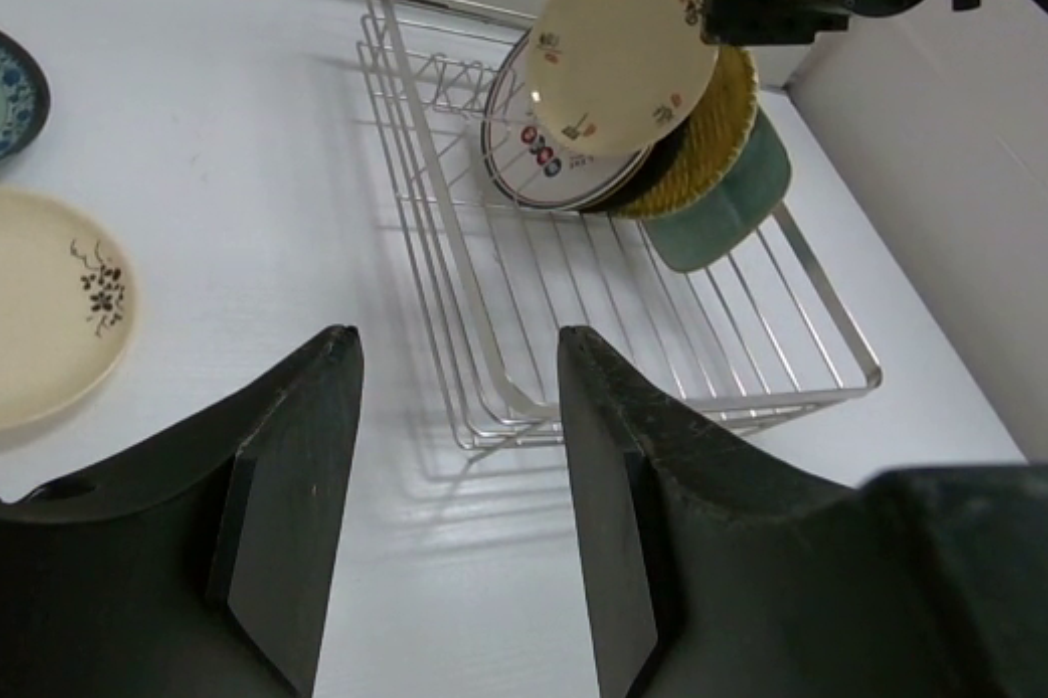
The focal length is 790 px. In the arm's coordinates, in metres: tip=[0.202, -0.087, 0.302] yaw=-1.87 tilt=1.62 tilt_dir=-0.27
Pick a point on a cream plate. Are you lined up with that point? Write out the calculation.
Cream plate: at (9, 288)
Spot straight below the gripper: (200, 695)
Error right in the image ~ -0.148 m
Error up in the image ~ 0.185 m
Image right, in the arm's axes = (cos(yaw), sin(yaw)) = (cos(-1.87), sin(-1.87)) = (-0.295, -0.956)
Image up, in the arm's axes = (-sin(yaw), cos(yaw)) = (0.956, -0.295)
Move = error right * image right + error up * image up = -0.148 * (-0.295, -0.956) + 0.185 * (0.956, -0.295) = (0.221, 0.087) m
Goal = tip + move = (0.202, -0.087) + (0.221, 0.087) = (0.423, 0.000) m
Length of the move = sqrt(0.221**2 + 0.087**2) = 0.238 m
Lined up (within 0.02 m)? 0.238 >= 0.02, so no
